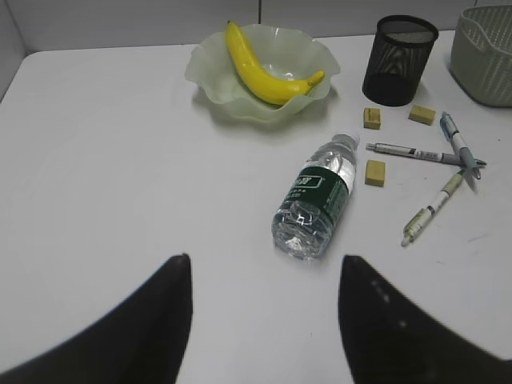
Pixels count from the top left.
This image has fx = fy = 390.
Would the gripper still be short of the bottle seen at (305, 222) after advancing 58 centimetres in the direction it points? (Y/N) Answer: N
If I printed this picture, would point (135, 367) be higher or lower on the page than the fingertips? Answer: Point (135, 367) is lower in the picture.
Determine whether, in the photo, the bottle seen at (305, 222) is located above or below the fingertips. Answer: In the photo, the bottle seen at (305, 222) is above the fingertips.
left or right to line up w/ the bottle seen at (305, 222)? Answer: The answer is right.
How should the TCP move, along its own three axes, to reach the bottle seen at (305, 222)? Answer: Shift 4.2 centimetres right, 9.7 centimetres down and 23.4 centimetres forward.
